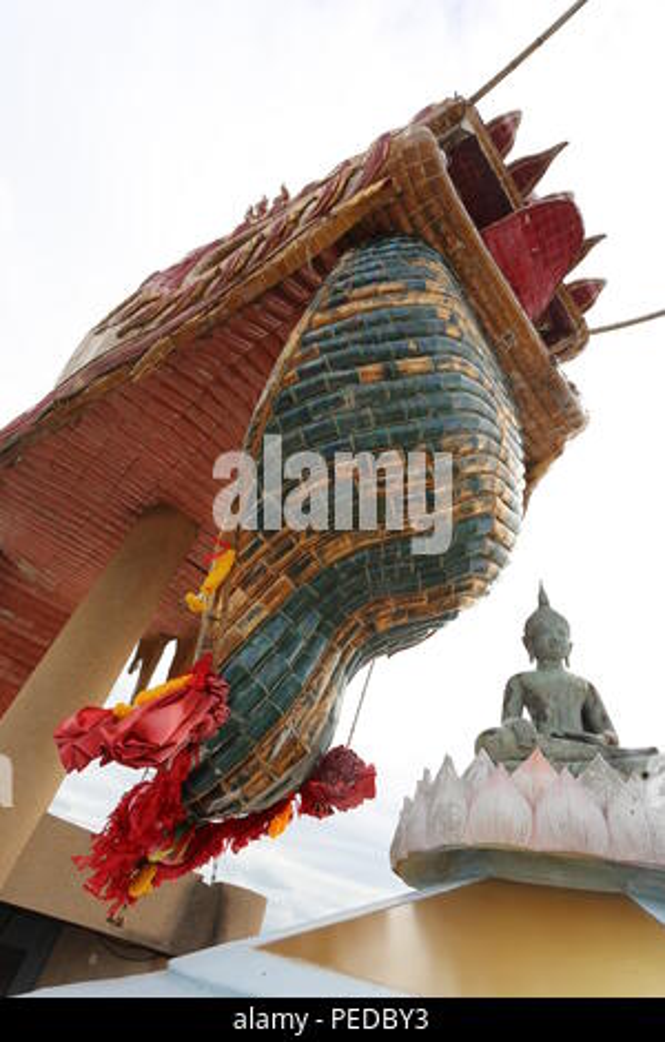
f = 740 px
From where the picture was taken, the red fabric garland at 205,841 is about 258.0 cm away.
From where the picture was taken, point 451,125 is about 370.4 cm away.
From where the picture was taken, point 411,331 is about 286.6 cm away.
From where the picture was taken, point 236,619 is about 255.0 cm away.
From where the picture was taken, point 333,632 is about 268.3 cm away.
